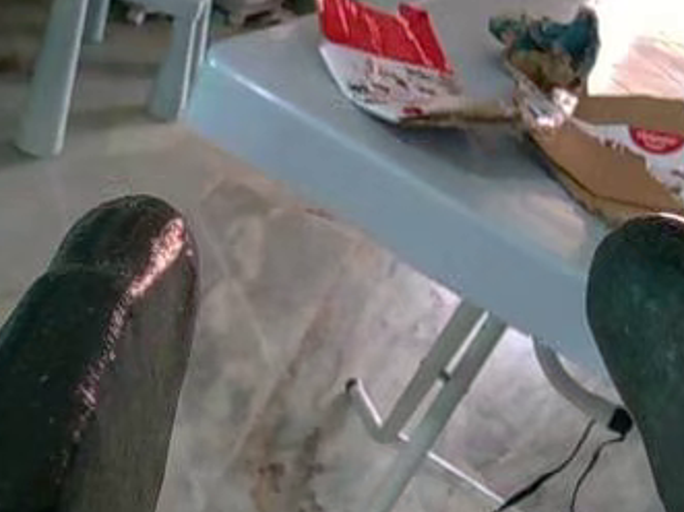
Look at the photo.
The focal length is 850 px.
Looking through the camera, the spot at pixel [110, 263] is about 8.4 centimeters away.
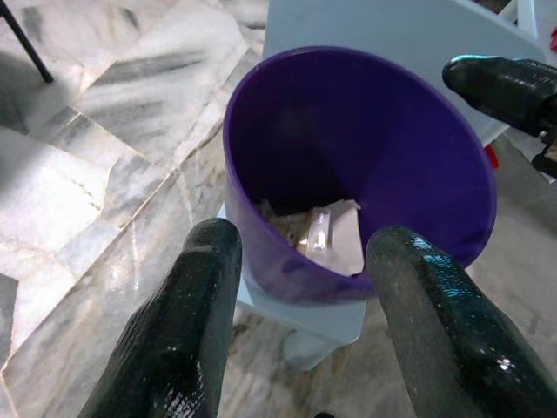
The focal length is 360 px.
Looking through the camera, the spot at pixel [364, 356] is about 83.3 centimeters away.
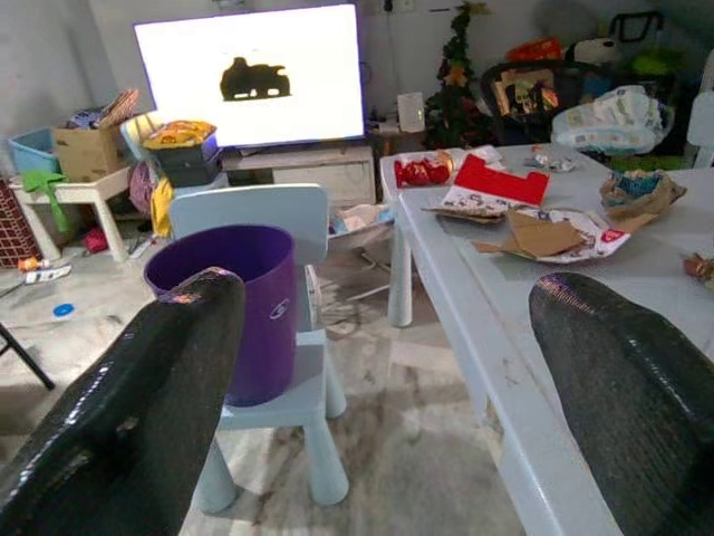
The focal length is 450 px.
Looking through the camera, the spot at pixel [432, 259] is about 45.9 centimeters away.
